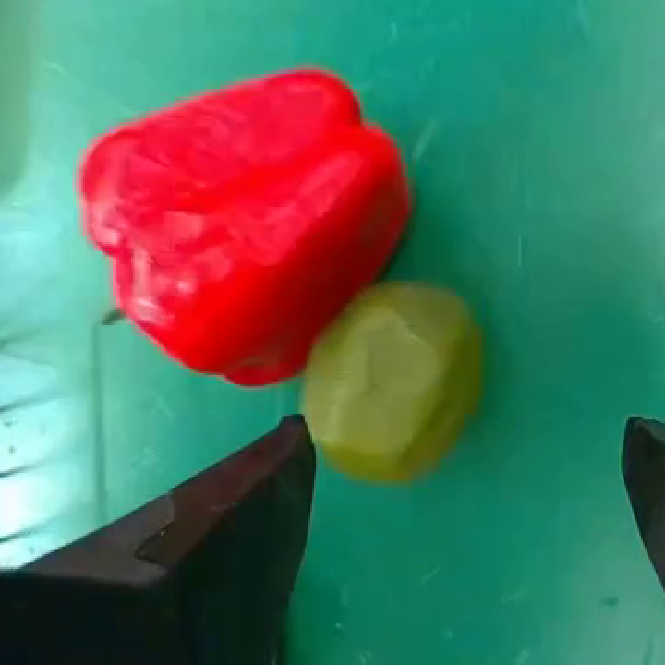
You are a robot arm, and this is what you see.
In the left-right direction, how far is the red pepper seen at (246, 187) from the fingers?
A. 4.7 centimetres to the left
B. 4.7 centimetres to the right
A
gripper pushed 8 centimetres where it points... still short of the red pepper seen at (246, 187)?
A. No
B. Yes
A
